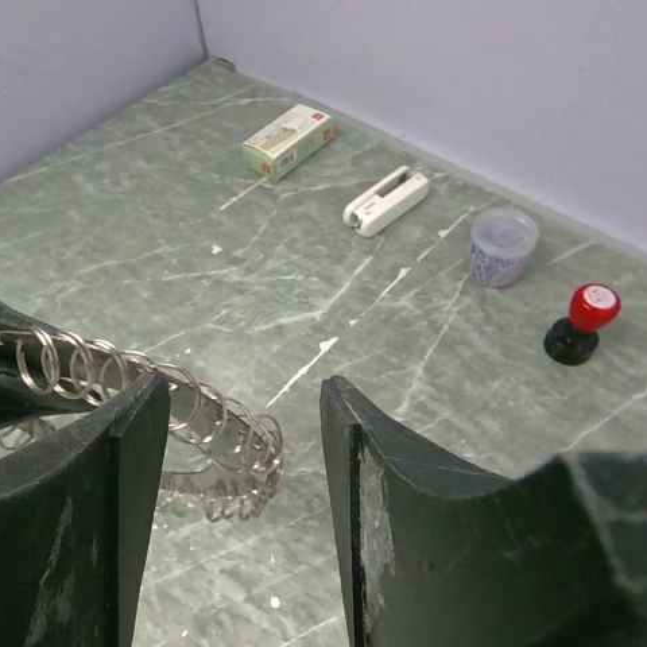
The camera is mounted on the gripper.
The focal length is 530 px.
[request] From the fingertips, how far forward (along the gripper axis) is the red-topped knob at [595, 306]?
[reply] 19.5 cm
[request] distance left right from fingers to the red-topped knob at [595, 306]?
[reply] right: 26.7 cm
